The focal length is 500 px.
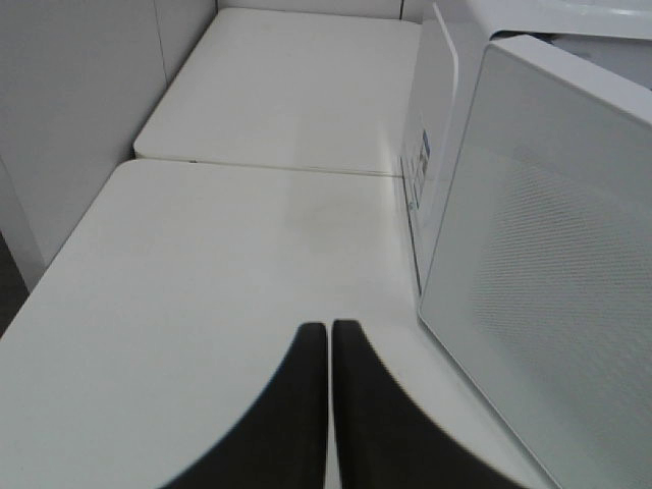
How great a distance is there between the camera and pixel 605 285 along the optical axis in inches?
10.36

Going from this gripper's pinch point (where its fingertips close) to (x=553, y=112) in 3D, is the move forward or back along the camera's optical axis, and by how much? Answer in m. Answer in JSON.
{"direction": "forward", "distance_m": 0.142}

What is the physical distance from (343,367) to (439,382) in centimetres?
34.2

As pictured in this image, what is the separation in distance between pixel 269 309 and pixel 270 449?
1.289ft

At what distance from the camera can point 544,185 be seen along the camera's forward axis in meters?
0.281

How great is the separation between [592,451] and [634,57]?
25.2cm

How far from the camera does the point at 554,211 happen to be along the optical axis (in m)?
0.280

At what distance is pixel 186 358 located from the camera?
1.357 feet

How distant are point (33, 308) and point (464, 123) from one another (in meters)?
0.392

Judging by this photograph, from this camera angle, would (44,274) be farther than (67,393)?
Yes

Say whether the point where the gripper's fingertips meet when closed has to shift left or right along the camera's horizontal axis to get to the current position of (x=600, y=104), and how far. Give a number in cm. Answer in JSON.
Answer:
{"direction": "right", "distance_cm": 12.9}

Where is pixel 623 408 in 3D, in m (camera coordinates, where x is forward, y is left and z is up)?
(0.271, -0.160, -0.099)

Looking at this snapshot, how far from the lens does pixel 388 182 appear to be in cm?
62.6

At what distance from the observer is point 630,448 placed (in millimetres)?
274

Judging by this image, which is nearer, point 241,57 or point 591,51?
point 591,51

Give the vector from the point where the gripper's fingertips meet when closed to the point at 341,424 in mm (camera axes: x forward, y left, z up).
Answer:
(-27, -3, -6)

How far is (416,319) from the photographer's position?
1.505 ft

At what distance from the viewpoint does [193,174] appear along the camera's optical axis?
617 millimetres

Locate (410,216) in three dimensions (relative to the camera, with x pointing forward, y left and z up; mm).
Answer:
(545, -93, 6)

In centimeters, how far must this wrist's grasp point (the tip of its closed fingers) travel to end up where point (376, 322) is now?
34.1

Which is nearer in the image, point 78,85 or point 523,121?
point 523,121

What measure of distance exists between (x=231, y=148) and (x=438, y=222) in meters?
0.365

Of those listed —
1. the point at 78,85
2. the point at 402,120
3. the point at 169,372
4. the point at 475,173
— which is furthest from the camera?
the point at 402,120

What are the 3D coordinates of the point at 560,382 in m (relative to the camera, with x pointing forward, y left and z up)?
(0.309, -0.144, -0.097)

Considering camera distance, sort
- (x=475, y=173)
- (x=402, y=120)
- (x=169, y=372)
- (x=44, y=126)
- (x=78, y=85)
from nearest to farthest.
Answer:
1. (x=475, y=173)
2. (x=169, y=372)
3. (x=44, y=126)
4. (x=78, y=85)
5. (x=402, y=120)

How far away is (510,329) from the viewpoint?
0.337m

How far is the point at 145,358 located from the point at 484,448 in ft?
0.887
